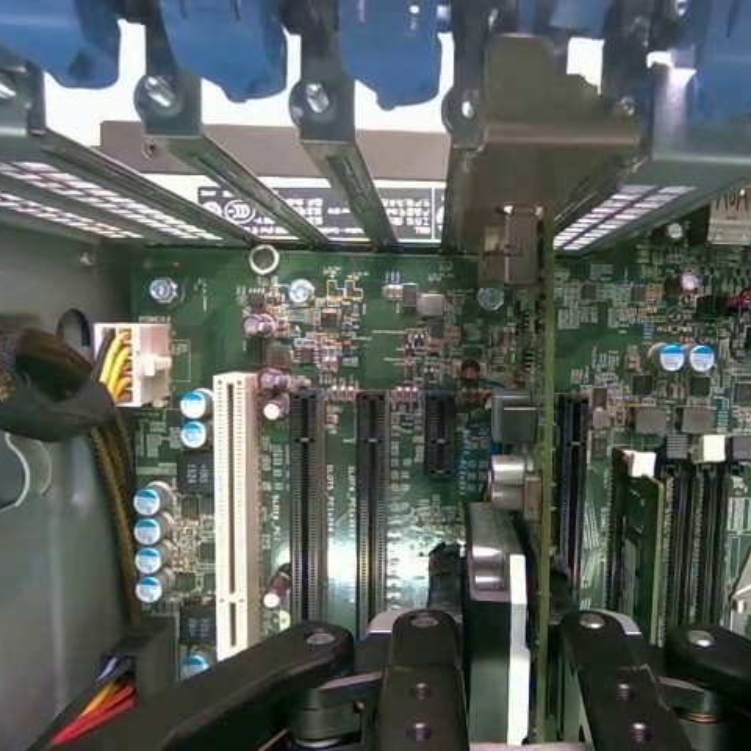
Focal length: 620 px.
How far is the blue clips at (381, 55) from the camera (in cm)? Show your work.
Actual span ~ 1.2 cm
Edges: (340, 55), (440, 55)
Span in pixels = 440 - 340 = 100 px
Distance = focal length * actual span / span in pixels = 620 * 1.2 / 100 = 7.4 cm
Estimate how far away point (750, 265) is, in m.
0.20
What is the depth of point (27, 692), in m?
0.15
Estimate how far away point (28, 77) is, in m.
0.08
